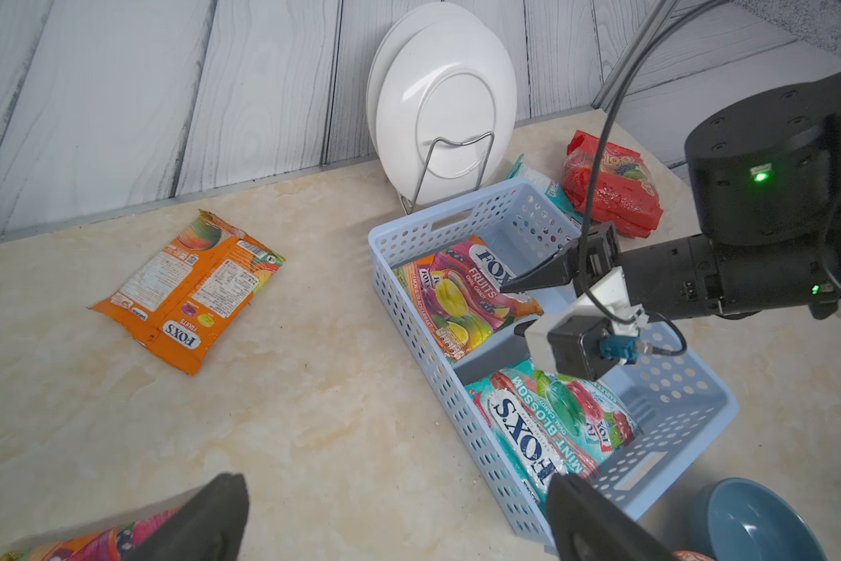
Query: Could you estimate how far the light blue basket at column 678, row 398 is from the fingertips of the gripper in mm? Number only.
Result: 423
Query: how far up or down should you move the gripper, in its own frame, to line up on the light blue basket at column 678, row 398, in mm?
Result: down by 170
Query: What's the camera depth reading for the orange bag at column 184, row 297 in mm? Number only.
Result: 362
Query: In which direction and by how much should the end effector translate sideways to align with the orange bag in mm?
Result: left by 226
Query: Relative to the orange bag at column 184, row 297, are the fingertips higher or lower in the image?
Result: lower
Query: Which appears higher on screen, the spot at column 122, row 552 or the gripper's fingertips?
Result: the gripper's fingertips
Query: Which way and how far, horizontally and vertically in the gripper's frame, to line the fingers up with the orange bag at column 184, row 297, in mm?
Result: left by 226 / down by 77
